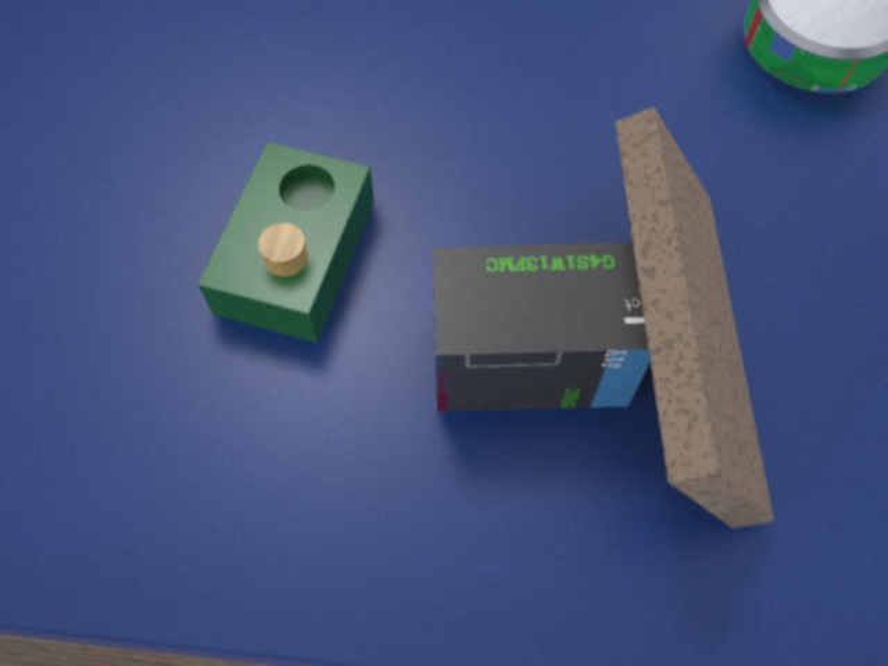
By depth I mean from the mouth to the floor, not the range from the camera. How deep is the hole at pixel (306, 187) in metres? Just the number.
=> 0.010
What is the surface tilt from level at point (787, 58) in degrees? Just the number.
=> 90
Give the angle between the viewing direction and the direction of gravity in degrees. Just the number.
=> 27
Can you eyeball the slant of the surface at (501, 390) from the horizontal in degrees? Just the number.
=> 90
